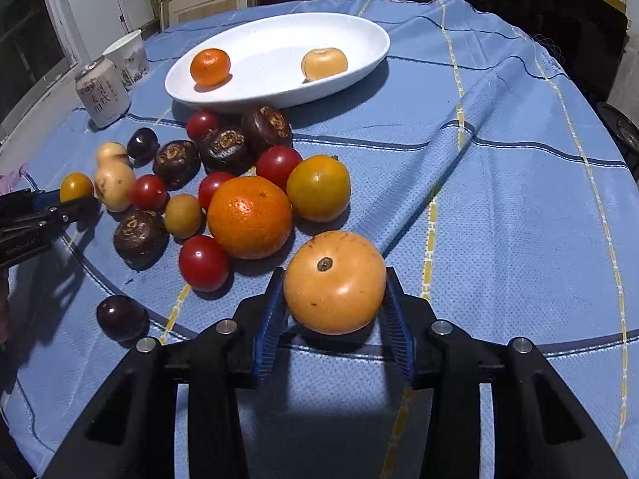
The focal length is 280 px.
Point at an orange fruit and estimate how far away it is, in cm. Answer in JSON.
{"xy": [249, 211], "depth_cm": 13.1}
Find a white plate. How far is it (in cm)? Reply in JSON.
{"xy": [267, 50], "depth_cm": 32.3}
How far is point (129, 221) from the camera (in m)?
0.151
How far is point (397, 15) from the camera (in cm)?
41.5
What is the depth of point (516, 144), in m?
0.196
